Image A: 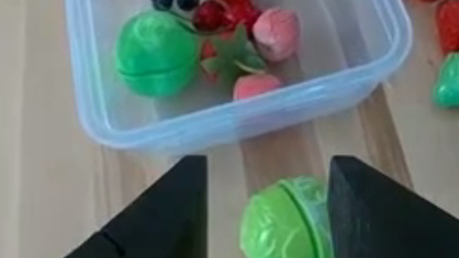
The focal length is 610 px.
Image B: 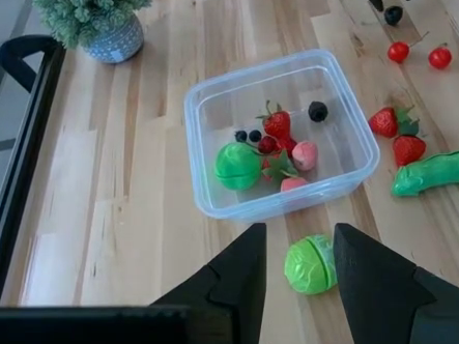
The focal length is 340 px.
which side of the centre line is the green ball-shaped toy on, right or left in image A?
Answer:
Left
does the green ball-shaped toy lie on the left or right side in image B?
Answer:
Right
